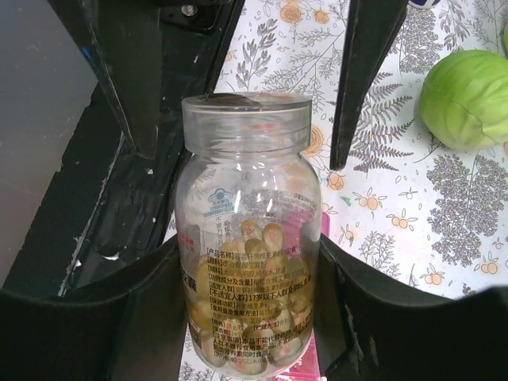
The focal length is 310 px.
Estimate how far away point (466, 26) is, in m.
0.395
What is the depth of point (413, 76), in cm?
37.0
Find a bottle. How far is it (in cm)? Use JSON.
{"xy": [248, 209], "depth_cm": 9.1}
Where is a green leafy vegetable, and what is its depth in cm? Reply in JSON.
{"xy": [464, 91], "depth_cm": 27.0}
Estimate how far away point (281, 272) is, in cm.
9.6
